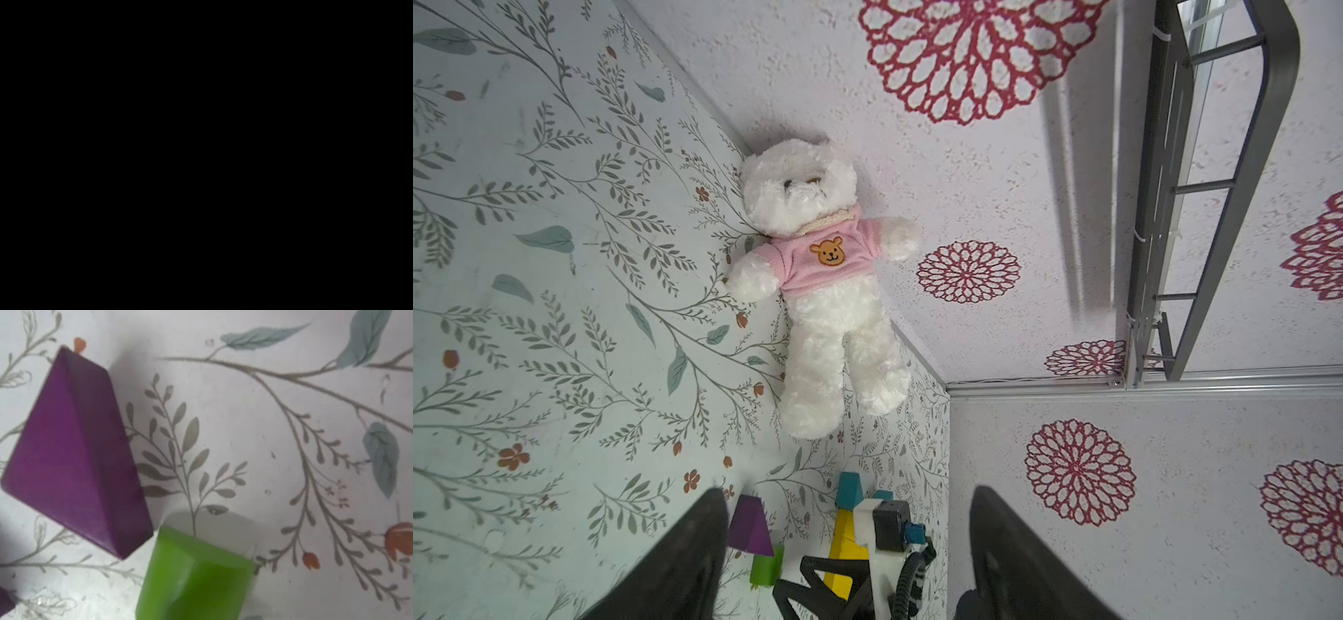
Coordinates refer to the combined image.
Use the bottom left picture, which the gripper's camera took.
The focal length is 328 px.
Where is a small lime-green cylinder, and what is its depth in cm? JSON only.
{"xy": [192, 592], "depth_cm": 9.9}
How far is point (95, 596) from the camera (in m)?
0.123
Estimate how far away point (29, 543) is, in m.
0.125
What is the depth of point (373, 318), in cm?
10.8
